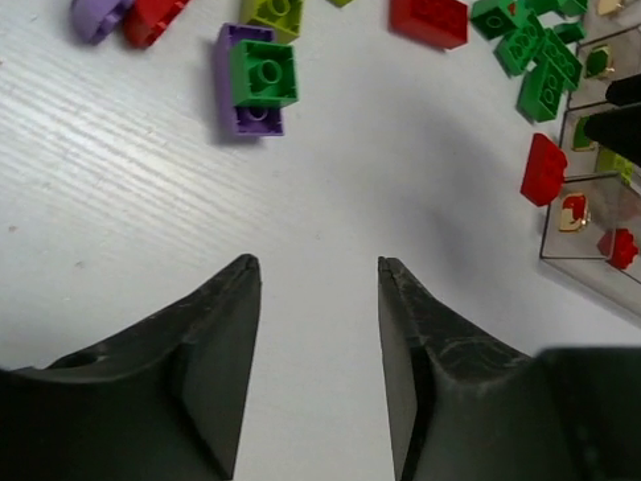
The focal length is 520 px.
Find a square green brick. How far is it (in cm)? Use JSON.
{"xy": [262, 72], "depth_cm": 28.8}
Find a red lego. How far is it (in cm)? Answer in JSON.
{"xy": [427, 16], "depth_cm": 38.3}
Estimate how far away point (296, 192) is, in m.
0.333
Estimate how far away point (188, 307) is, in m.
0.103
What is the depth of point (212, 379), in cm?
9.2
